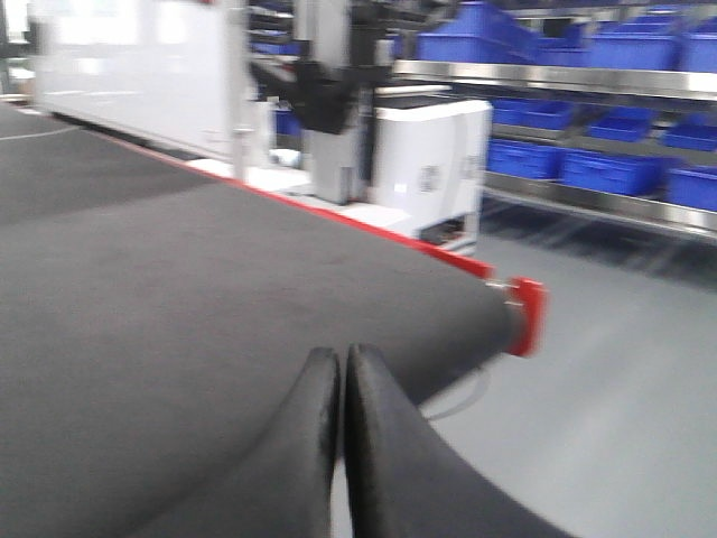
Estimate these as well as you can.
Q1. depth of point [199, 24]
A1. ~42.1 inches

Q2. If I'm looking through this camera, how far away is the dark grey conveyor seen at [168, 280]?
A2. ~24.7 inches

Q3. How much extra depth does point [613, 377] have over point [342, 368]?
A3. ~69.7 inches

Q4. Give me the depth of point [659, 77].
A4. ~94.4 inches

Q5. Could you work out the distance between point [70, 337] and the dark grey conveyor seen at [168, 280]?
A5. ~5.5 inches

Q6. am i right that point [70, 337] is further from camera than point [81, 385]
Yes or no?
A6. yes

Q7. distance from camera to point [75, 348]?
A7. ~19.2 inches

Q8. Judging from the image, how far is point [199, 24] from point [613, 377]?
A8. ~65.7 inches

